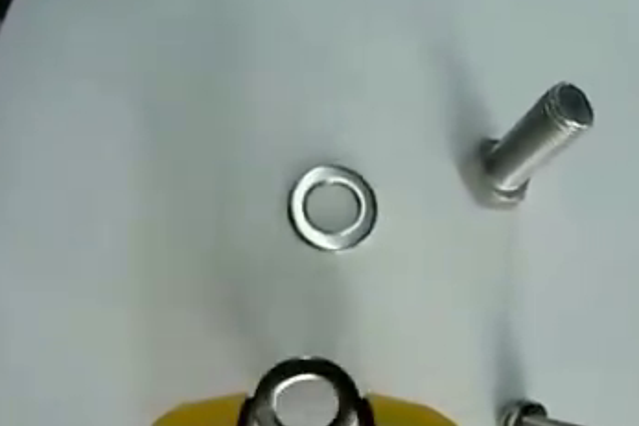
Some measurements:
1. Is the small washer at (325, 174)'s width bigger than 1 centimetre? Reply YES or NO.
YES
